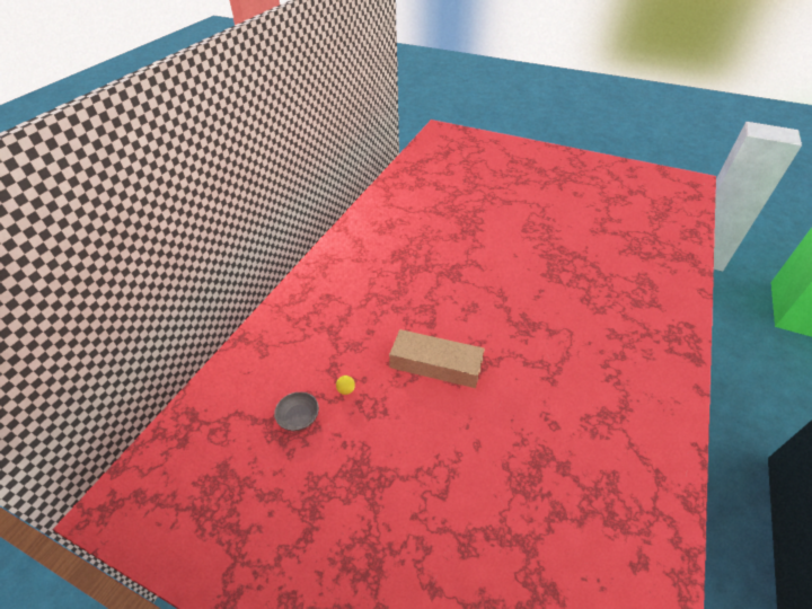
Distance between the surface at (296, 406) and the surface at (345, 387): 12.0 centimeters
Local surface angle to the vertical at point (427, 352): 90 deg
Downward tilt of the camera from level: 46 deg
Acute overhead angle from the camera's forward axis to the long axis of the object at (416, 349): 73 deg
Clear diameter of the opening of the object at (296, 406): 9.0 centimeters
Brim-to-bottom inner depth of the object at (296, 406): 2.1 centimeters
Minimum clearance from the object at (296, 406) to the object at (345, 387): 5.1 centimeters
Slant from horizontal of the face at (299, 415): 0 deg
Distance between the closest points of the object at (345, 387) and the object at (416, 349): 9.6 centimeters
